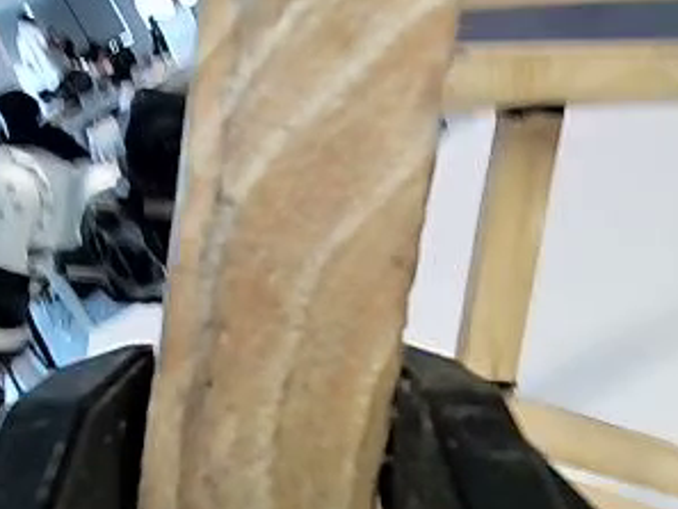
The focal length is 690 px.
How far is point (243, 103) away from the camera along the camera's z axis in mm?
74

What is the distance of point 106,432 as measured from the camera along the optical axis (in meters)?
0.070

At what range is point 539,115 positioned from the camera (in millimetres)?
194

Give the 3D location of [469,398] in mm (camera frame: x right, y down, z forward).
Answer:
(14, 16, 76)

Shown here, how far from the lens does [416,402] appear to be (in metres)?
0.075

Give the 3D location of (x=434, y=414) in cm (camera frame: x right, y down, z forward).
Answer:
(1.0, 1.7, 7.2)

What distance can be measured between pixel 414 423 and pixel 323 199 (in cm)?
2.6

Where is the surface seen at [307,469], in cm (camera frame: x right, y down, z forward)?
(-0.4, 2.4, 7.7)

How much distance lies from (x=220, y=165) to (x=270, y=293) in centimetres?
1.5

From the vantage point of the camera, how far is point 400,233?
0.076m

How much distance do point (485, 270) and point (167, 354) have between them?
0.464 ft

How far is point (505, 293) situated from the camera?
0.669 ft

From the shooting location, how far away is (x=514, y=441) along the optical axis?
7.0 centimetres

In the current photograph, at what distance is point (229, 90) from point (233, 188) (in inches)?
0.41

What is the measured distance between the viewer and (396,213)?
7.6cm

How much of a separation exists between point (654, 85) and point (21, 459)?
178mm

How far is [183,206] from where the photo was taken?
0.076 m
